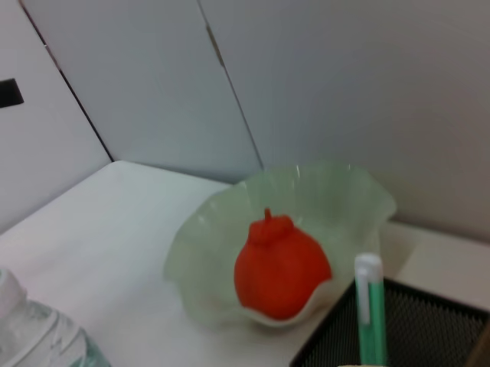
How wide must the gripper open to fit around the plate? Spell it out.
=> Twenty-one centimetres
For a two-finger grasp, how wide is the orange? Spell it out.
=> Eight centimetres
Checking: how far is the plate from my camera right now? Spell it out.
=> Forty-seven centimetres
